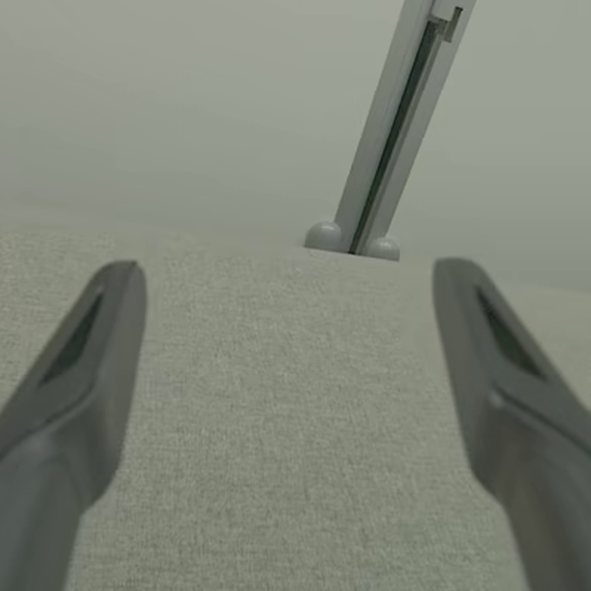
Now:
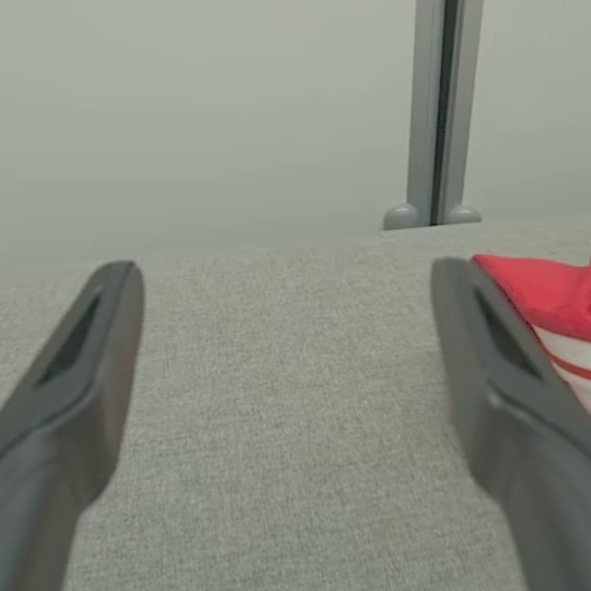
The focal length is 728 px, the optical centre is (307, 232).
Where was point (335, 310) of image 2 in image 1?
[255, 321]
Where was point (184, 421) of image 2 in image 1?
hidden
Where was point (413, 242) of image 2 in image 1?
[338, 267]
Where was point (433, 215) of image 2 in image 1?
[354, 242]
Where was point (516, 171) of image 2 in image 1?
[442, 218]
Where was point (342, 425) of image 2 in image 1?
[244, 442]
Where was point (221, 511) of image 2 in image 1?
[106, 507]
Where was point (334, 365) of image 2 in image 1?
[245, 377]
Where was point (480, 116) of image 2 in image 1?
[424, 158]
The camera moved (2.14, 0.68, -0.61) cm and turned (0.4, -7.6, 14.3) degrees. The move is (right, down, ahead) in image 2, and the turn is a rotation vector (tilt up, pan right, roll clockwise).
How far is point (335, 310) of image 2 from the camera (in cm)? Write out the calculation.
In image 1: (255, 321)
Lens distortion: small
Corrected for the turn = (255, 321) rotated by (-0.4, 7.6, -14.3) degrees = (375, 324)
Disparity in x = 375 − 335 = 40 px
Pixels from centre = 375 − 307 = 68 px
Depth = (focal length × move right − pixels from centre × move ahead) ÷ disparity = (728 × 2.14 − 68 × (-0.61)) ÷ 40 = (1557.92 − (-41.48)) ÷ 40 = 1599.4 ÷ 40 = 40.0 cm
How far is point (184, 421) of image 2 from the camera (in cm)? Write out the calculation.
In image 1: hidden, so can't triangulate
Estimated depth ≈ 31.5 cm
